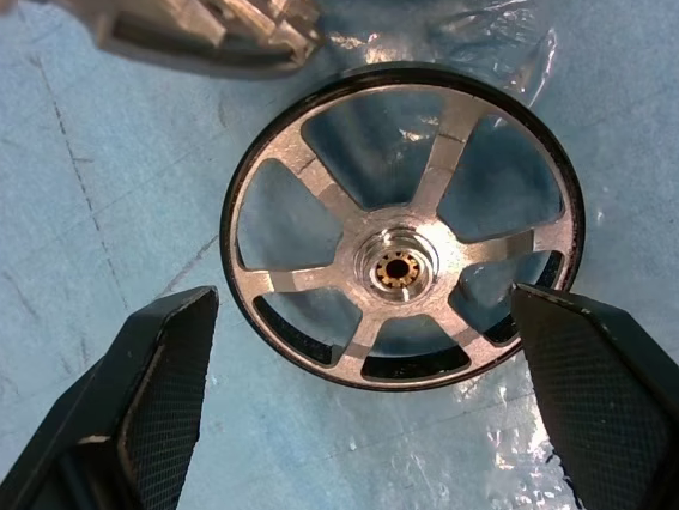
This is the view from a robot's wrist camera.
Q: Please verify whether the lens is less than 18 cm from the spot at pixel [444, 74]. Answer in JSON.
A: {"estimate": true}
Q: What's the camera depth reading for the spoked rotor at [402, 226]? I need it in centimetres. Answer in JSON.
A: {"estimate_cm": 11.0}
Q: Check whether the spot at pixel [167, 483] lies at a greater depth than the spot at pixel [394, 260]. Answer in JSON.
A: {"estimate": false}
